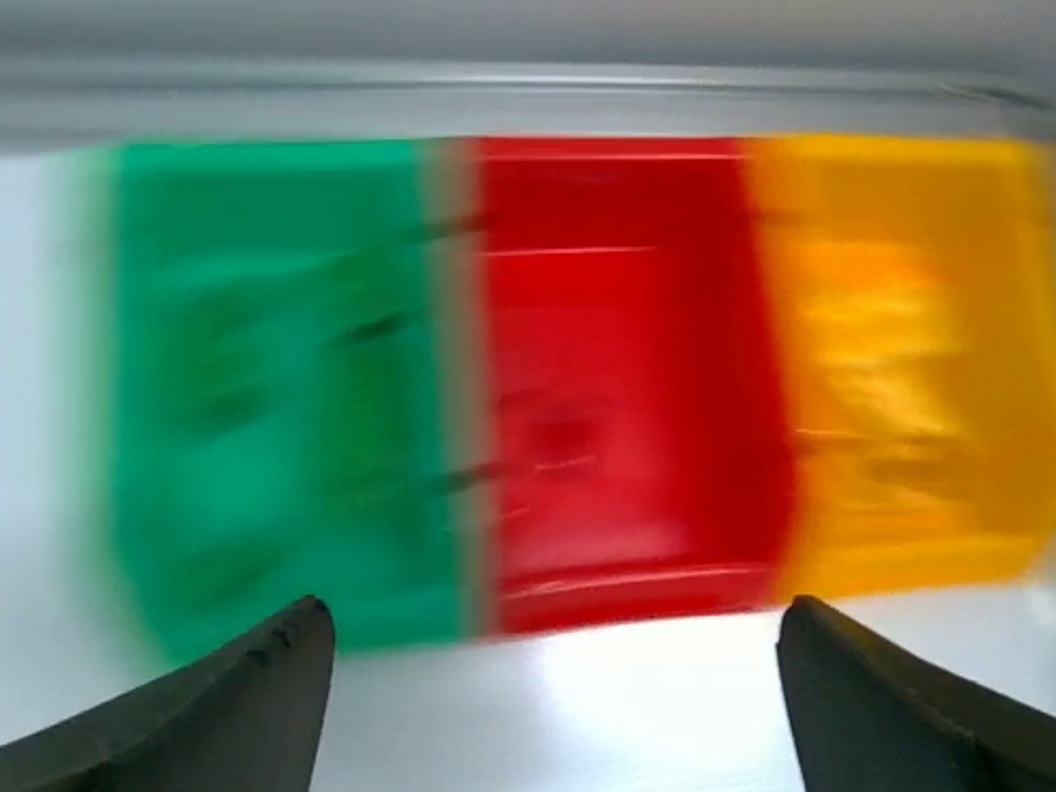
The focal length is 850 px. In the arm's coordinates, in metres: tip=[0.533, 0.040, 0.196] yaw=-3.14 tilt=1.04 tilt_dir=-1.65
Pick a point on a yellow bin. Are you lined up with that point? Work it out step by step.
Yellow bin: pixel (945, 402)
Going straight down, the gripper lands at: (495, 633)
Gap right in the image ~ 0.203 m
Gap up in the image ~ 0.103 m
Image right, in the arm's axes = (cos(yaw), sin(yaw)) = (cos(-3.14), sin(-3.14)) = (-1.000, -0.002)
Image up, in the arm's axes = (-sin(yaw), cos(yaw)) = (0.002, -1.000)
Move = gap right * image right + gap up * image up = 0.203 * (-1.000, -0.002) + 0.103 * (0.002, -1.000) = (-0.203, -0.103) m
Goal = tip + move = (0.533, 0.040) + (-0.203, -0.103) = (0.330, -0.063) m
Distance to move = sqrt((-0.203)**2 + (-0.103)**2) = 0.228 m
Lined up (within 0.02 m)? 0.228 >= 0.02, so no
